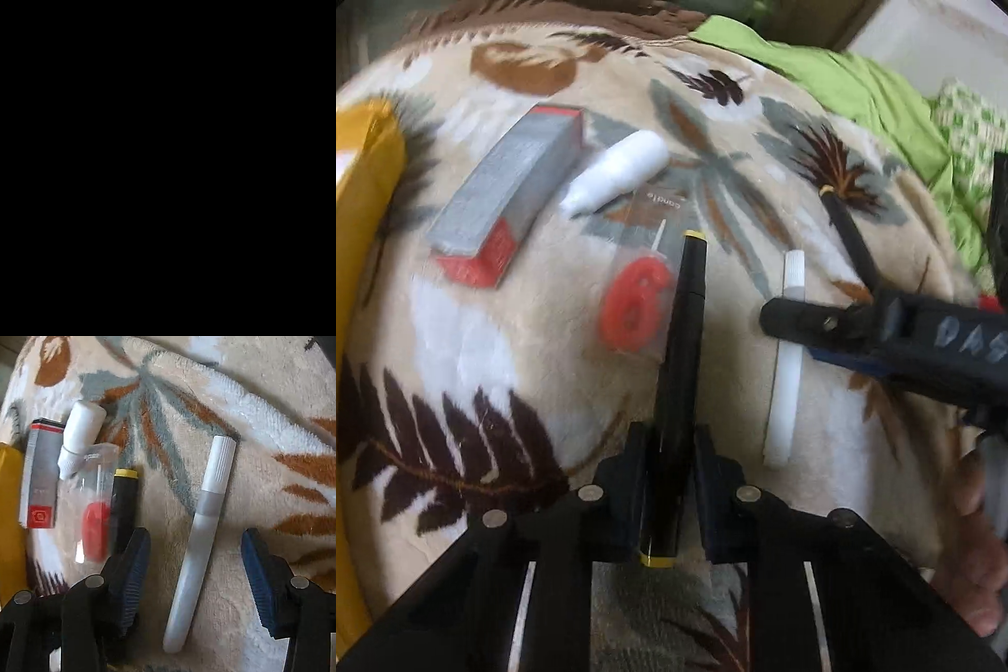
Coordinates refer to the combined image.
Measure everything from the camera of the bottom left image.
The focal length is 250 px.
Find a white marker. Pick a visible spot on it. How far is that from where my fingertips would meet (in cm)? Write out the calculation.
Where the fingertips would meet: at (196, 545), depth ≈ 12.9 cm
White marker: at (203, 531), depth ≈ 12.4 cm
Forward = object depth − fingertip depth = 12.4 − 12.9 = -0.5 cm
Right of the fingertips ≈ 0.3 cm
Down from the fingertips ≈ -0.8 cm
Distance = √(forward² + right² + down²) = √((-0.5)² + 0.3² + (-0.8)²) = 1.0 cm
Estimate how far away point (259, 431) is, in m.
0.109
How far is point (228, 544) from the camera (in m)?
0.122
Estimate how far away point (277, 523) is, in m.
0.112
